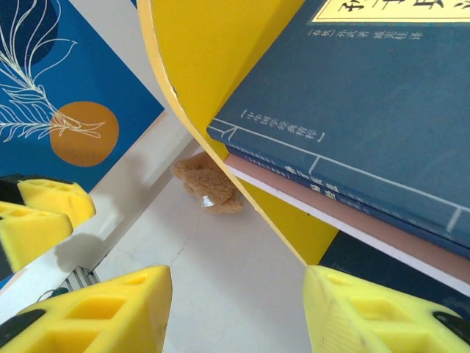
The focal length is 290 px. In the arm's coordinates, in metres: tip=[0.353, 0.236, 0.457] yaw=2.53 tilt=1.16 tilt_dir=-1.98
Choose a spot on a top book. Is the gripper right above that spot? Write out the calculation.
Top book: at (355, 103)
Going straight down, the gripper lands at: (253, 290)
Error right in the image ~ 0.053 m
Error up in the image ~ 0.069 m
Image right, in the arm's axes = (cos(yaw), sin(yaw)) = (cos(2.53), sin(2.53)) = (-0.819, 0.574)
Image up, in the arm's axes = (-sin(yaw), cos(yaw)) = (-0.574, -0.819)
Move = error right * image right + error up * image up = 0.053 * (-0.819, 0.574) + 0.069 * (-0.574, -0.819) = (-0.083, -0.026) m
New position = tip + move = (0.353, 0.236) + (-0.083, -0.026) = (0.270, 0.210) m
Length of the move = sqrt((-0.083)**2 + (-0.026)**2) = 0.087 m
Lined up (within 0.02 m)? 0.087 >= 0.02, so no
